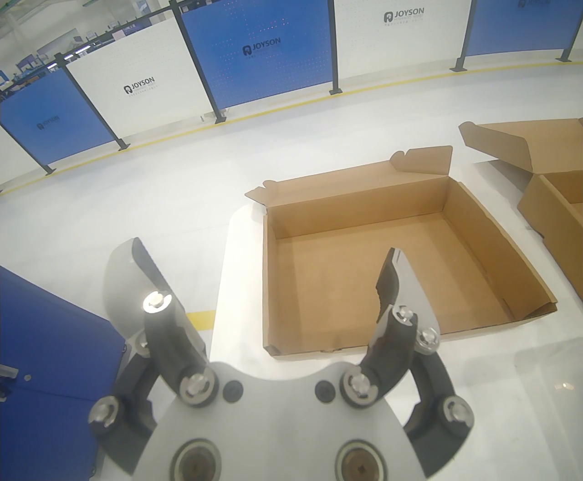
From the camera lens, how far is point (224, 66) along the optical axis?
7.913ft

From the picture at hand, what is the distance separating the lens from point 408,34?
2.149 m

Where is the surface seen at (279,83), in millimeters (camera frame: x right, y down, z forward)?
(-36, -1907, 2580)

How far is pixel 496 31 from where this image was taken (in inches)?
79.64

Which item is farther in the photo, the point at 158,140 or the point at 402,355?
the point at 158,140

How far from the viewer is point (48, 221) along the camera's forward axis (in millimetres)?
2244

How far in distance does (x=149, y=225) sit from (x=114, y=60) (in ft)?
7.003

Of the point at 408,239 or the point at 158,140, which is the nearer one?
the point at 408,239

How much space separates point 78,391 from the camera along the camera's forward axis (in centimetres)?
80.2

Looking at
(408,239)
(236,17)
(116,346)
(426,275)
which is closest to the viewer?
(426,275)

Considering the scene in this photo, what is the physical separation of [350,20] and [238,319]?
3.030m

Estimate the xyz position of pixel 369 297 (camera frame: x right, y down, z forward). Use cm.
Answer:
(12.6, 8.2, 31.3)

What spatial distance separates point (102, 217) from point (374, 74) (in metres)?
3.398

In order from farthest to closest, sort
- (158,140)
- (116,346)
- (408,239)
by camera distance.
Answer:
(158,140)
(116,346)
(408,239)

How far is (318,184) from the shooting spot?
21.97 inches

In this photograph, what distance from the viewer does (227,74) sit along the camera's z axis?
2.477 m

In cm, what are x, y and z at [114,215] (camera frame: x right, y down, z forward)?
(-159.6, -24.1, 201.1)

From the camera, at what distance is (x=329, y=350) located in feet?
0.879

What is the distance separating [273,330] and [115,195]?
2.700 meters

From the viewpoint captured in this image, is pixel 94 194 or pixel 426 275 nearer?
pixel 426 275

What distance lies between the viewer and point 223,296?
0.360 metres

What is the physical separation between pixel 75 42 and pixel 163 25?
117.9 centimetres

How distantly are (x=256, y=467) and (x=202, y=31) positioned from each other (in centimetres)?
316.4
